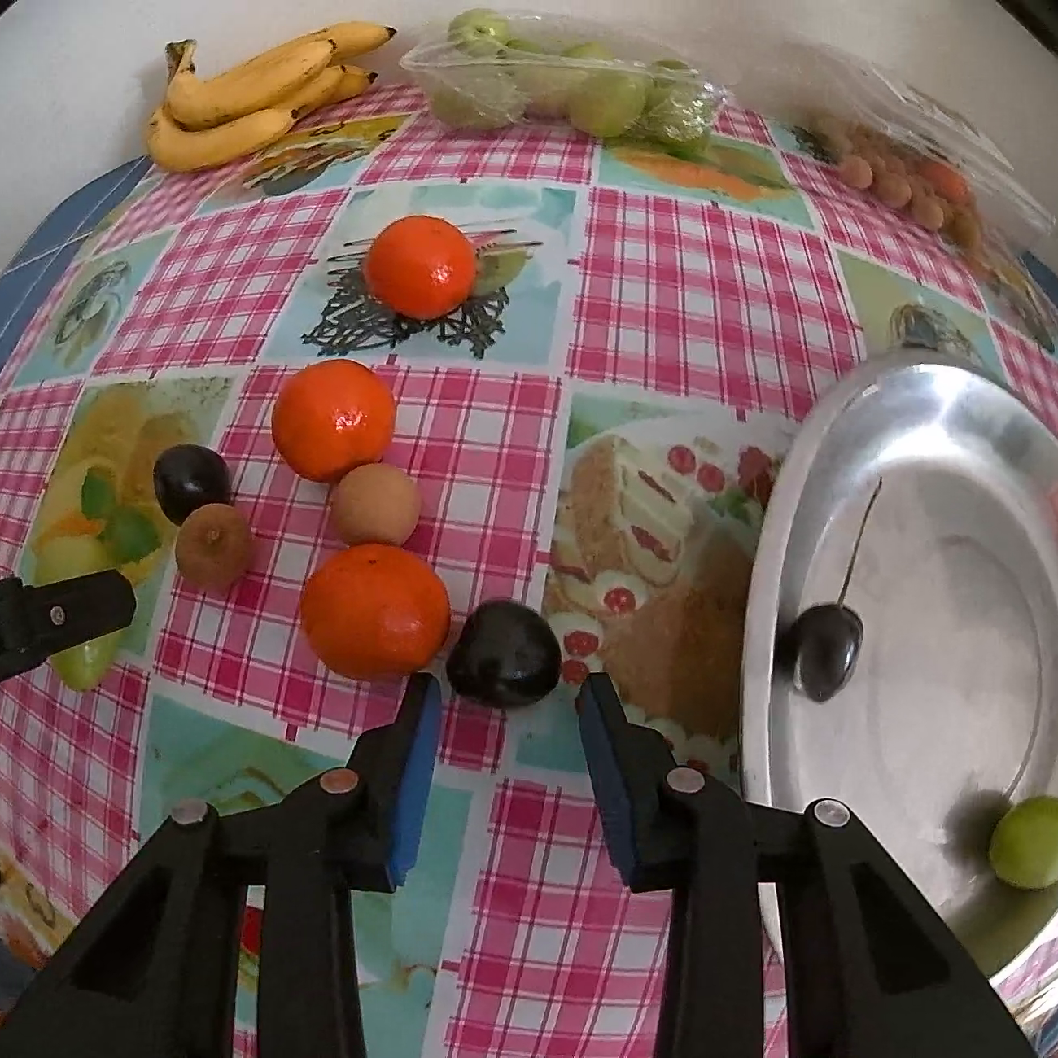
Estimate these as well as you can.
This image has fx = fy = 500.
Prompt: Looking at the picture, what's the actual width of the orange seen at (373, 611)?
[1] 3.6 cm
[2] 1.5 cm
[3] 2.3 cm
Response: [1]

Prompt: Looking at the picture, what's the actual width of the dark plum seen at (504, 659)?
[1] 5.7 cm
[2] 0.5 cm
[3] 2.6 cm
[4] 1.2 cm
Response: [3]

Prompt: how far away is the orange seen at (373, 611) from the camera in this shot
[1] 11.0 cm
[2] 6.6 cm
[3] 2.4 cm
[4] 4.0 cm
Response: [1]

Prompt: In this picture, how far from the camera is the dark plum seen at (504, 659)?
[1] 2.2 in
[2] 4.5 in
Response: [2]

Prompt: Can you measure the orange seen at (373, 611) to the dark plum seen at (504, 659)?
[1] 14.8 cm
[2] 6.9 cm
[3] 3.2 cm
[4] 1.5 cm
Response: [3]

